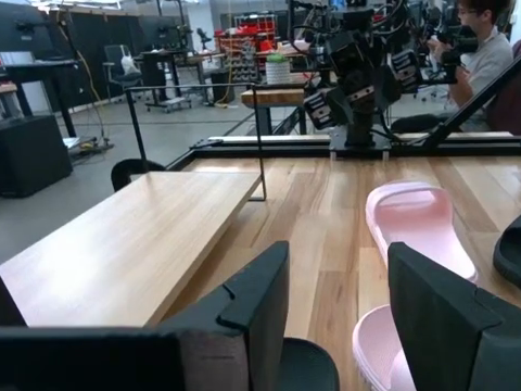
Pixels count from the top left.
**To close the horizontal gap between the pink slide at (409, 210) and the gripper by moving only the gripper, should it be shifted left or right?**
right

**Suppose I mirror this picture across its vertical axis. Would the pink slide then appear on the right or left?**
left

